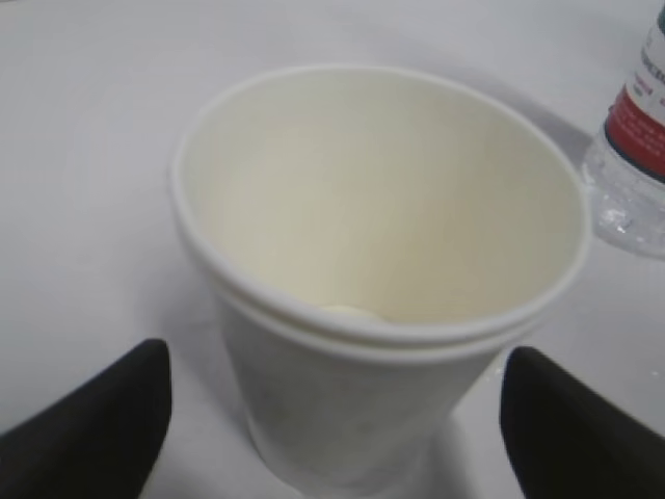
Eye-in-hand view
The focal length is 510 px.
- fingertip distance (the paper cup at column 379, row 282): 1.3 inches.
